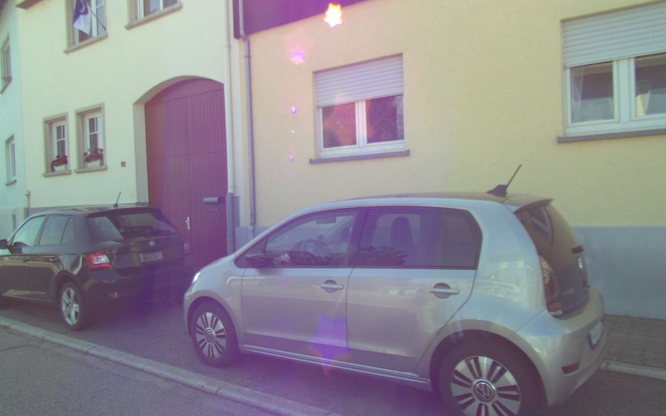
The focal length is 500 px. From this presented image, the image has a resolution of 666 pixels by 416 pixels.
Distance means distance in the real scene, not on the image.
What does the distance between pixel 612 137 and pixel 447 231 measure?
3433mm

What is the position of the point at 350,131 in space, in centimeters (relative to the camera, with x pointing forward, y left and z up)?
(1010, -34, 147)

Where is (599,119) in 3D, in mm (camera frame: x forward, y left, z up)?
(6145, -3049, 999)

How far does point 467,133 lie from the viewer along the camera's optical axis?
6.58 m

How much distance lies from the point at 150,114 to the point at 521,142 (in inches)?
285

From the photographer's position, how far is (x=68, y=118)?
37.0 ft

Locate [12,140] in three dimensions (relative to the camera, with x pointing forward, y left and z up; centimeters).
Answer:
(1436, 972, 199)

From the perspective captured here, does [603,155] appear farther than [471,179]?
No

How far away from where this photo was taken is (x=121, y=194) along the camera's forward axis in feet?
33.7

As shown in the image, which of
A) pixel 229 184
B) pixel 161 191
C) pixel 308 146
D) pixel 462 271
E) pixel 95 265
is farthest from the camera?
pixel 161 191

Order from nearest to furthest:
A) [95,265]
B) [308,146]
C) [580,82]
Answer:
[95,265] < [580,82] < [308,146]

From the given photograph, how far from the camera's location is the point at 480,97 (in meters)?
6.49

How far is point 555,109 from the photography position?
609 centimetres

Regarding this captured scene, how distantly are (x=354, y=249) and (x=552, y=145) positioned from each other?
3599 mm

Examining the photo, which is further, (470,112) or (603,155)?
(470,112)

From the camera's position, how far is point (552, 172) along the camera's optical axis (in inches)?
241

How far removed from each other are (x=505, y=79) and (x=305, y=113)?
2.90 m

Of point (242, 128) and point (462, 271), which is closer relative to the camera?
point (462, 271)

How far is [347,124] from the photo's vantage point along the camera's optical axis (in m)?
10.1

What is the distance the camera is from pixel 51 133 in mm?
11960

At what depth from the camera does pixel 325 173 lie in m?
7.64

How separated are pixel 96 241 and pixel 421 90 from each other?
4.55 meters

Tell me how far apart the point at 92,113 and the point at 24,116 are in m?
3.06
